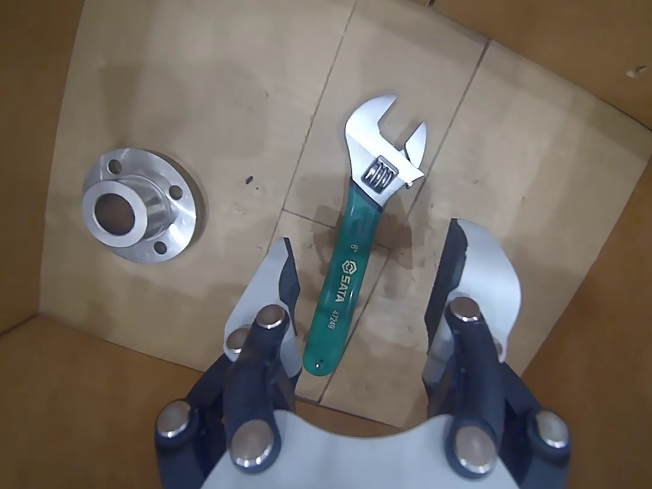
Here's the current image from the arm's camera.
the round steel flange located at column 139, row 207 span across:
0.054 m
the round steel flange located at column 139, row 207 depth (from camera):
0.122 m
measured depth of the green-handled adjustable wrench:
0.139 m
